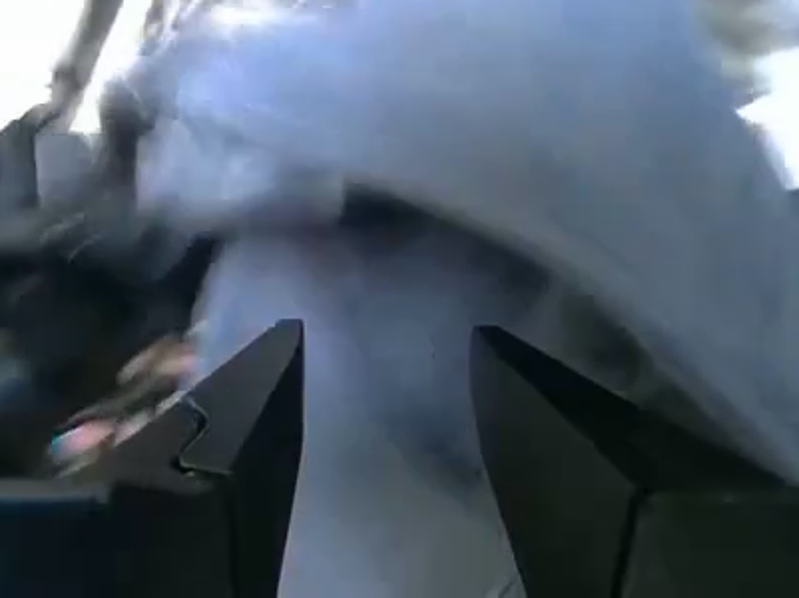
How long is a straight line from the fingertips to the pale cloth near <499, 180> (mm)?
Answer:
around 34 millimetres
